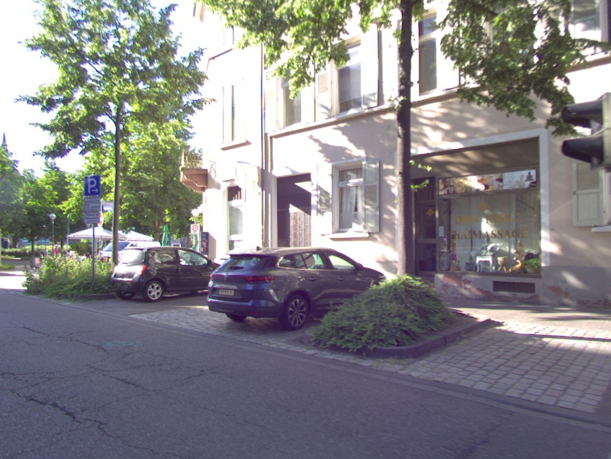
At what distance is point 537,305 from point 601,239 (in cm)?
203

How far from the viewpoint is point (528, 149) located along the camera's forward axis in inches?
436

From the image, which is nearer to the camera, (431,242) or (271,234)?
(431,242)

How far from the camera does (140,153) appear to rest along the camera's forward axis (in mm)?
35649

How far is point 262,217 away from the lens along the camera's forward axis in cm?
1710

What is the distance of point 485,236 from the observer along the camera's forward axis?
478 inches

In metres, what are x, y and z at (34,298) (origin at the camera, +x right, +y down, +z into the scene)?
(-8.58, 2.13, 13.96)

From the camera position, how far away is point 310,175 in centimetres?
1555

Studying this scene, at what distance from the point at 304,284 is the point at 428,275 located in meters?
7.66

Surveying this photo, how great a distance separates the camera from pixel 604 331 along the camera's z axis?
7.96 metres

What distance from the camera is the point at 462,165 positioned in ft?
39.8

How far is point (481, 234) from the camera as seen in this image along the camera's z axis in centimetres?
1255

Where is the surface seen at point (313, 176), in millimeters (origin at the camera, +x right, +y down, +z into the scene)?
(286, -1778, 15481)

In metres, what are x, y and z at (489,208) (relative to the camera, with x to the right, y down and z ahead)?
(5.14, -0.56, 12.33)

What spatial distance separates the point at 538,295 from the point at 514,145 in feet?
12.1

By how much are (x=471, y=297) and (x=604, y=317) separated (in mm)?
3110

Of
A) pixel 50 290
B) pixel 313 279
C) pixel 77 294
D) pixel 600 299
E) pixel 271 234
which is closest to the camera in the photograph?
pixel 313 279

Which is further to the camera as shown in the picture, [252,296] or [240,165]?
[240,165]

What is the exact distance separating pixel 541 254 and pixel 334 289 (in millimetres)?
6325

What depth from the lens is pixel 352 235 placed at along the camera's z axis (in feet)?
47.7

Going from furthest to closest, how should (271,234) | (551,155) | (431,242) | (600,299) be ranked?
1. (271,234)
2. (431,242)
3. (551,155)
4. (600,299)

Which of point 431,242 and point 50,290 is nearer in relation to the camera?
point 50,290

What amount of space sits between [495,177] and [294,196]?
7.01 m
